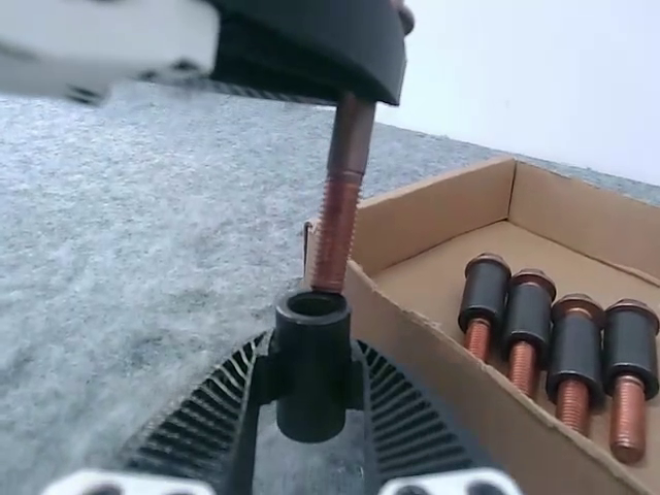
Give the depth of the spot at pixel <260, 33> relative to the camera.
2.8 inches.
I need the actual distance from the spot at pixel <620, 74> to the black sleeve at <312, 360>, not the on-screen one.
14.2 inches.
How far back from the lens is the black sleeve at <312, 360>?
4.3 inches.
How far away does the spot at pixel <620, 74> sit from the point where this was shot?
13.8 inches.
